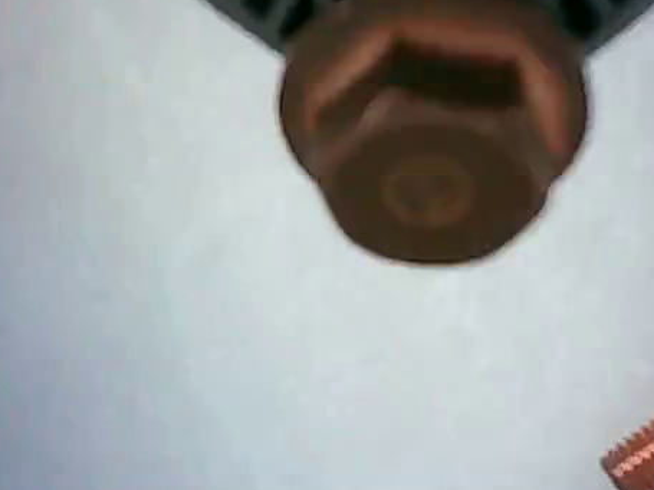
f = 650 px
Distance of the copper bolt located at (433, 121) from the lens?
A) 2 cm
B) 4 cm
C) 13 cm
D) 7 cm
D)
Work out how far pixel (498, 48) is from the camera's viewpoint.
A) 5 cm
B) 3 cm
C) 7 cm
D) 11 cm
C)
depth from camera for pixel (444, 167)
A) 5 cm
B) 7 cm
B)
